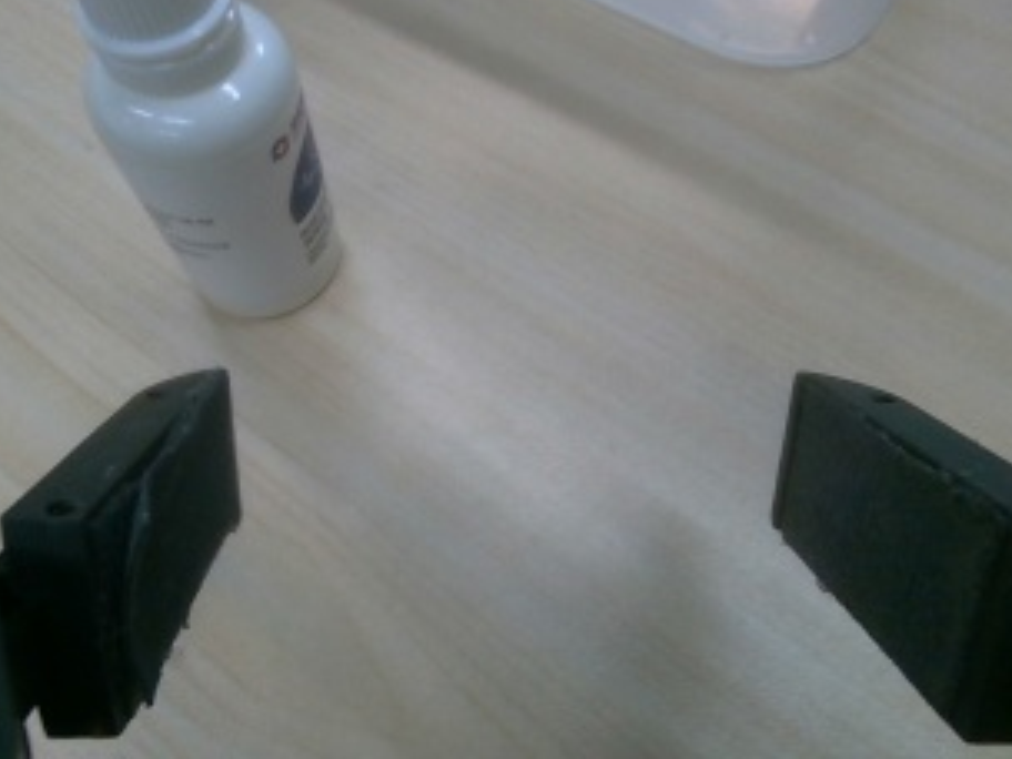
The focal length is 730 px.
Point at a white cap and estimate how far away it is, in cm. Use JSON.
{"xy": [158, 1], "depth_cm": 8.4}
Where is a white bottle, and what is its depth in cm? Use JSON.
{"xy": [198, 108], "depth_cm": 9.5}
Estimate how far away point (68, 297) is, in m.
0.14
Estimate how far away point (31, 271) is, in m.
0.15
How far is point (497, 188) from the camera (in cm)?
15.2
